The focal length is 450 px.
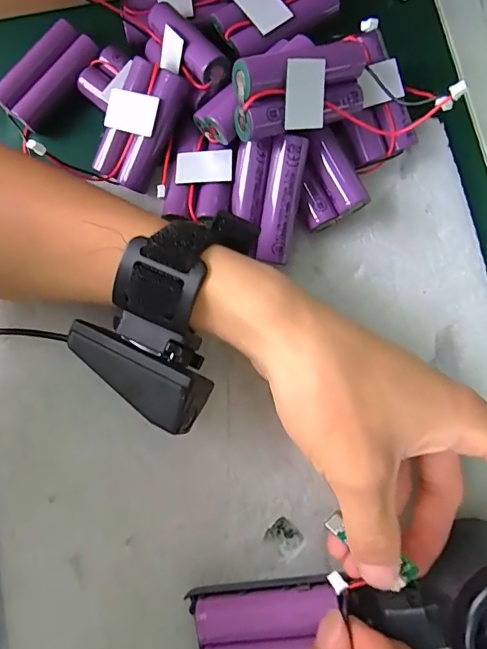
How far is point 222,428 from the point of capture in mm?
245

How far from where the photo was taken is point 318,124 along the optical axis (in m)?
0.21

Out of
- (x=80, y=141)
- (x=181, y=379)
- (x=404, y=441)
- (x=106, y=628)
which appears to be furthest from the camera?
(x=80, y=141)

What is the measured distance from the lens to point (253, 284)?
0.568 ft

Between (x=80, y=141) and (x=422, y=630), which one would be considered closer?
(x=422, y=630)

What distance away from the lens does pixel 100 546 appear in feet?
0.77

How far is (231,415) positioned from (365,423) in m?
0.10

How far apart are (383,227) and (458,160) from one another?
0.193 feet

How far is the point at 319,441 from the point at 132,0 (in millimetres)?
275

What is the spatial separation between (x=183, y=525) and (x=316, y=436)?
10.9cm

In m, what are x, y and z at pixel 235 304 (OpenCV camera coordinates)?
(-0.004, -0.008, 0.174)

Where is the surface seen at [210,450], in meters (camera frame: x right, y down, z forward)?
(-0.018, 0.066, 0.244)

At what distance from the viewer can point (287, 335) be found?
0.558 ft

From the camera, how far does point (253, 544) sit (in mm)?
239

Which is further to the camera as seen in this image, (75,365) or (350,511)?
(75,365)

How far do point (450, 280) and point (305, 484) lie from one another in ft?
0.44

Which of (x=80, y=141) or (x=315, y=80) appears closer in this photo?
(x=315, y=80)

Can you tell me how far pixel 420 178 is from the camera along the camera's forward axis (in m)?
0.25

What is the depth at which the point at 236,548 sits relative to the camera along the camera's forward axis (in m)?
0.24

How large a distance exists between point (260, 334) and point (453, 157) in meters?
0.17

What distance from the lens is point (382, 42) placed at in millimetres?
234

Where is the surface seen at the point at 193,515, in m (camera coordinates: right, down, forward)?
(-0.027, 0.098, 0.240)

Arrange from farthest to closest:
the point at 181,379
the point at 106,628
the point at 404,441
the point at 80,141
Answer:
the point at 80,141 > the point at 106,628 > the point at 181,379 > the point at 404,441
